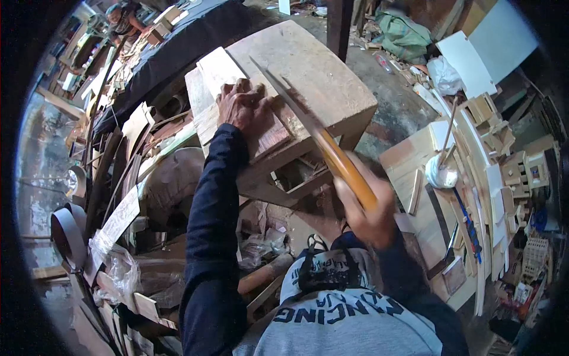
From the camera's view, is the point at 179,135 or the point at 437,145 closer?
the point at 437,145

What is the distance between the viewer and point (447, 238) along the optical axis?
35.9 cm

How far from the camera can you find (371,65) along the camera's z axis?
140.7 centimetres

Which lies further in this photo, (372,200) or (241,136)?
(241,136)

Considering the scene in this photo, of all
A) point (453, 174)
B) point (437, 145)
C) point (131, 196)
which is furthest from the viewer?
point (131, 196)

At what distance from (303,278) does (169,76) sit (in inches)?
72.80

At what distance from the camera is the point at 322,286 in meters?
0.386

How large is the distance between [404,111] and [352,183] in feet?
4.983

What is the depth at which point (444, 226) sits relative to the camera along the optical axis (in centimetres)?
36.5

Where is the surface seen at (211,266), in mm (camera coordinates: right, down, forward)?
(-131, 129, 244)

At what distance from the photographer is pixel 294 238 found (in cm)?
126.0

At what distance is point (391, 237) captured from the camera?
0.233m

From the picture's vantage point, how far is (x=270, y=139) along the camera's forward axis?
335 mm

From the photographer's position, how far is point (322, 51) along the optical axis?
15.09 inches

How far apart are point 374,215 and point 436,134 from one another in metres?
0.368

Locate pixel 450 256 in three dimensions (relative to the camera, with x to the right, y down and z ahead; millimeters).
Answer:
(449, 209, 348)

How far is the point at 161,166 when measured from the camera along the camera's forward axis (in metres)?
1.011

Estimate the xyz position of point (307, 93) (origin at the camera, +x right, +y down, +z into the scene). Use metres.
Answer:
(0.028, -0.198, 0.363)

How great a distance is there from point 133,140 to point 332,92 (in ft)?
3.156

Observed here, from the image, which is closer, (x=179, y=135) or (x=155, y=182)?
(x=155, y=182)

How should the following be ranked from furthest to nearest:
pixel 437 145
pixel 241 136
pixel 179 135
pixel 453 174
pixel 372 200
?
1. pixel 179 135
2. pixel 437 145
3. pixel 453 174
4. pixel 241 136
5. pixel 372 200

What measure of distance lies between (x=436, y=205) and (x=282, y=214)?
3.525 feet

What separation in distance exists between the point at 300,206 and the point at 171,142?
1.105m
